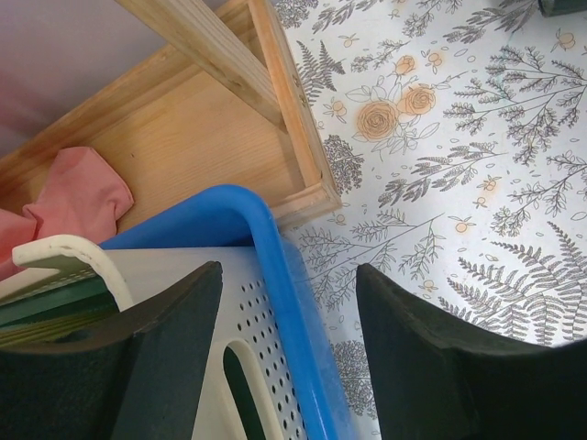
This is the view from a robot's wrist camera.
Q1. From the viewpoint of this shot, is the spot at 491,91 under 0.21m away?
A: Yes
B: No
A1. B

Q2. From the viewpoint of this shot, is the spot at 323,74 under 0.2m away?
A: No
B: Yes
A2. A

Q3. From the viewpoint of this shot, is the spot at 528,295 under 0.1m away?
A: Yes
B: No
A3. B

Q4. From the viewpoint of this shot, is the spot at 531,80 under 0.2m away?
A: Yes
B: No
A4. B

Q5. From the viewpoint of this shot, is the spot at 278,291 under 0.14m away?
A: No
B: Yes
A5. A

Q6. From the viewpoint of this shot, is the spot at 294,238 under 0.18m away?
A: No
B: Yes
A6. A

